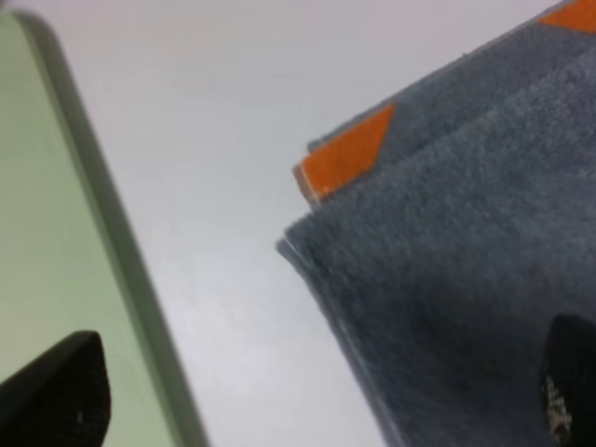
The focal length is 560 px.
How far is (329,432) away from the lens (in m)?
0.245

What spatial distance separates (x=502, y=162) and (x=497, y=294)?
0.170 ft

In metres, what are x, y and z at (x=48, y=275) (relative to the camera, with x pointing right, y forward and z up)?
(-0.127, 0.289, -0.028)

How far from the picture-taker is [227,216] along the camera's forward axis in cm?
26.7

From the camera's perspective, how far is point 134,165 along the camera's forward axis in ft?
0.930

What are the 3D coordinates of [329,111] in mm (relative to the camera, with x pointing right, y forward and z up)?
(13, 255, 49)

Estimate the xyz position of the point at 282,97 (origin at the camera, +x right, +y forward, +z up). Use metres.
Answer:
(-0.008, 0.262, 0.057)

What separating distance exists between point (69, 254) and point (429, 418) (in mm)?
188

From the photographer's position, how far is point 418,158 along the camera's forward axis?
23.4 centimetres

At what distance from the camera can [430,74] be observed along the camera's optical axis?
24.1 cm

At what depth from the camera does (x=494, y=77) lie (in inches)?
8.97

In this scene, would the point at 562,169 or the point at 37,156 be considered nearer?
the point at 562,169

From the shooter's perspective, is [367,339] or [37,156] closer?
[367,339]

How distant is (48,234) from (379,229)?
170mm

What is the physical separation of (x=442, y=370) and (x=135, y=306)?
146 millimetres

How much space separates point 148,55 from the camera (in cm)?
28.6

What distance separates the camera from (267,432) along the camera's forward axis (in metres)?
0.253

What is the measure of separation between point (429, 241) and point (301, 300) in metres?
0.063

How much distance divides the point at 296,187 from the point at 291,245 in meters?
0.028

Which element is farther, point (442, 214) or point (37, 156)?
point (37, 156)

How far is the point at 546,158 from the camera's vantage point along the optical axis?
0.723ft
